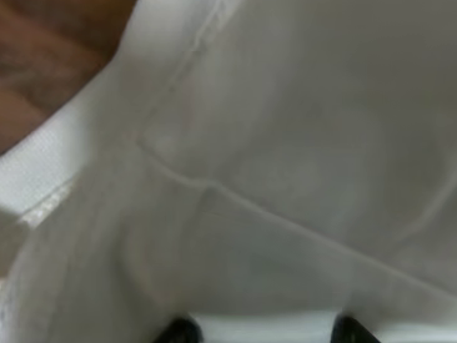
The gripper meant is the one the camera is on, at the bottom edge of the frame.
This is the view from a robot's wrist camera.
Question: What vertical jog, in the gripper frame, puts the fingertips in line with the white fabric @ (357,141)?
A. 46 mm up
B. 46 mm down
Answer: A

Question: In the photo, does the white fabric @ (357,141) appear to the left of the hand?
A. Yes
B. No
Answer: B

